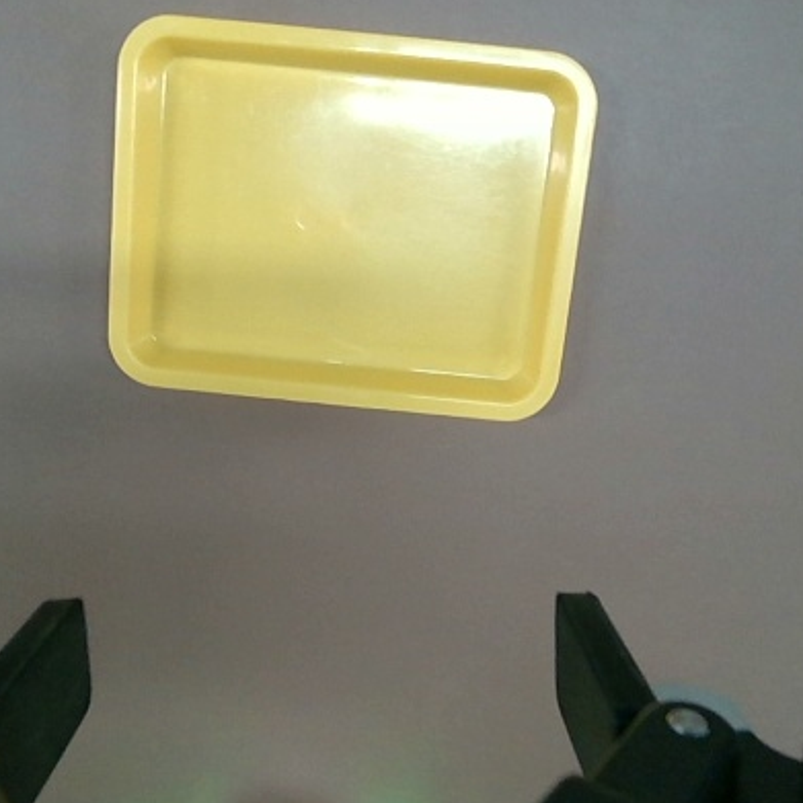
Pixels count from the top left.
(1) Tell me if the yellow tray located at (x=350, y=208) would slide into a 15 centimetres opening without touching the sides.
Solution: Nope.
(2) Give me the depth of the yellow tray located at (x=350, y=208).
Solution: 58.8 centimetres.
